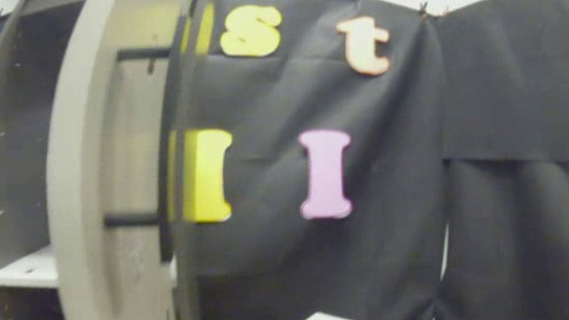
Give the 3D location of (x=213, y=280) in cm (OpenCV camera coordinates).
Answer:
(-20.9, 38.2, 89.3)

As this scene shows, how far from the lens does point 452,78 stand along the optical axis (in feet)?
3.640

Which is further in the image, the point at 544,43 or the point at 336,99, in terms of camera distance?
the point at 336,99

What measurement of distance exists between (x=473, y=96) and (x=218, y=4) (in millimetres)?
952

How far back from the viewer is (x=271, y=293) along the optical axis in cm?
92.7

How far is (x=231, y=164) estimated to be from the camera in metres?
1.010

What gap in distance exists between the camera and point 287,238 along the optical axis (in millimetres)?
972

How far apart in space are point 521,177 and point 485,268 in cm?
34.1

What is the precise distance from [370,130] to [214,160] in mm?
496

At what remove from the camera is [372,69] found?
113.8 centimetres

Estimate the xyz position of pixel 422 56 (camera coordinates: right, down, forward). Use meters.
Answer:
(0.503, -0.485, 1.185)

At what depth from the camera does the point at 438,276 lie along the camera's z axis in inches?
40.92

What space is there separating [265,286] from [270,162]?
42.2cm

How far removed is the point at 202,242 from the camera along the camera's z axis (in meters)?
0.919

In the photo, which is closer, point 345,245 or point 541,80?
point 541,80

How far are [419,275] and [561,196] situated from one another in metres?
0.594

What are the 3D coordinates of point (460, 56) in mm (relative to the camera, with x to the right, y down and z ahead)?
(609, -472, 1070)

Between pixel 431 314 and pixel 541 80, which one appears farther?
pixel 431 314

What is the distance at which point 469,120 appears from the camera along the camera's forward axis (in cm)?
101.4

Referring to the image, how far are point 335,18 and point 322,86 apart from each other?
0.349 meters

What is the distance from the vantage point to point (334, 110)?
1103 mm
